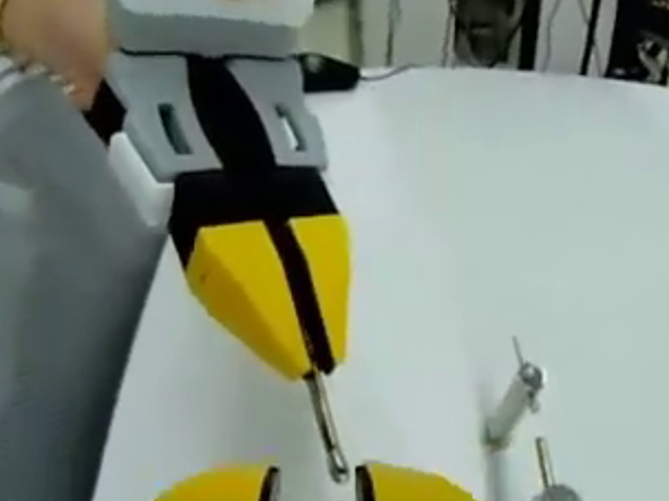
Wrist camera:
Could you estimate how much farther the spot at <427, 14> is from the camera than the spot at <506, 457> (centimeters)? No need to be exact. Leave out the unit. 162
Distance from the spot at <632, 301> to the spot at <193, 389> (centimeters)? No need to be exact. Leave out the unit. 29
Out of the spot at <162, 65> and the spot at <210, 365>, which one is the farther away? spot at <210, 365>
What's the 3D distance the spot at <162, 65> to the spot at <506, 457> (centimeters)? No need to be exact. Leave out the unit. 24
How far back from the lens is the spot at <193, 389> (centimeters)? No need to be exact. Leave out the unit. 25
From where this photo was taken, how far away is the spot at <632, 301> (centimeters)? No need to be exact. Leave out the unit. 28
